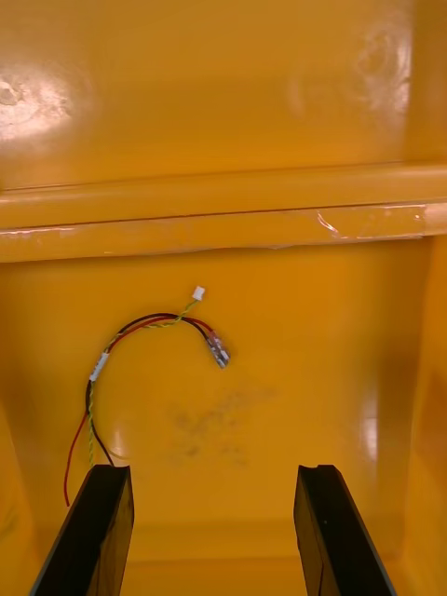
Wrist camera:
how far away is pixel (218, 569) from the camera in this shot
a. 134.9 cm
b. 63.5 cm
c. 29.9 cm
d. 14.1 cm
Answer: c
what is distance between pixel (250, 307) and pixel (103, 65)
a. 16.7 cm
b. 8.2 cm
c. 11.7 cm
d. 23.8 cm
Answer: a
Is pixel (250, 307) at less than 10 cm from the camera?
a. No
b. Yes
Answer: a
